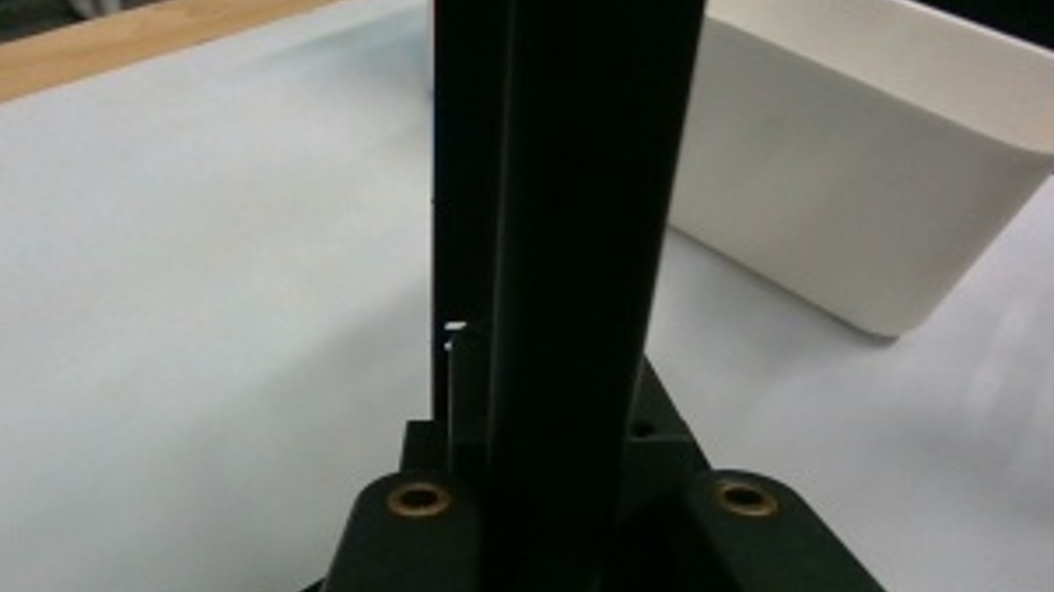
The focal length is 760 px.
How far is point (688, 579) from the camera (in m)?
0.073
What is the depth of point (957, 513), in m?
0.257
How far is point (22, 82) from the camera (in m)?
0.406
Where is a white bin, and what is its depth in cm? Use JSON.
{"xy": [884, 120], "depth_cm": 26.1}
